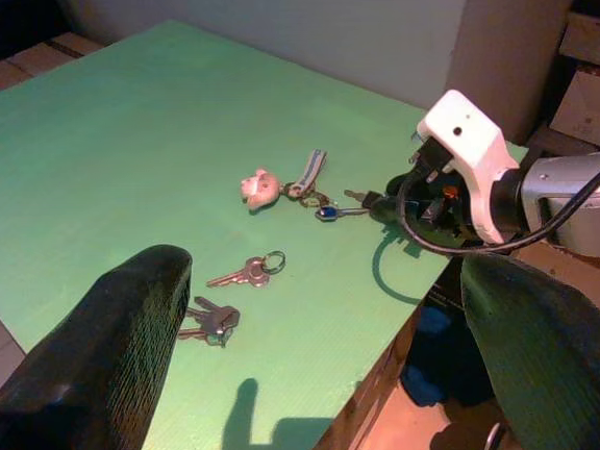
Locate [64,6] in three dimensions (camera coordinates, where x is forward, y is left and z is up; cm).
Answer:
(89.8, 50.8, 47.0)

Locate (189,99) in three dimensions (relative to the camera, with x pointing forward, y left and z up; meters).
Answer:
(0.543, 0.143, 0.161)

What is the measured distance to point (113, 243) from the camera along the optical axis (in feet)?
1.253

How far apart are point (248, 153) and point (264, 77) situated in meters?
0.166

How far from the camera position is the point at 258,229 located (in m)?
0.390

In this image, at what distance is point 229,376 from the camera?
0.298 meters

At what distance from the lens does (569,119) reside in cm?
87.6

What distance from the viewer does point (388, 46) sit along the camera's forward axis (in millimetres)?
495

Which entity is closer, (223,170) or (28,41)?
(223,170)

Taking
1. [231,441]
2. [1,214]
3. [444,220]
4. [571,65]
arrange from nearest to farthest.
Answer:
[231,441]
[444,220]
[1,214]
[571,65]

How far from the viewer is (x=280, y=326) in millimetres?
325

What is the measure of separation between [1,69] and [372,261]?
865mm

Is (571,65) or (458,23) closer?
(458,23)

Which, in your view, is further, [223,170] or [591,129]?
[591,129]

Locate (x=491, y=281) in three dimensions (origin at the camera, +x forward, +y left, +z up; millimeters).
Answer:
(89, -40, -12)

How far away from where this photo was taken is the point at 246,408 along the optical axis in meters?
0.284

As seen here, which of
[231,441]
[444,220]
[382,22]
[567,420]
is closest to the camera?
[567,420]

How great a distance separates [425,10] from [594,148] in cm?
65.3

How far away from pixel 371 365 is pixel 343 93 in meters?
0.360

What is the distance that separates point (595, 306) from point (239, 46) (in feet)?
2.129

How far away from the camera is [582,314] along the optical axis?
69 mm

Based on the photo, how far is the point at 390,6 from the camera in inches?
18.24

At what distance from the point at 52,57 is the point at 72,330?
972mm
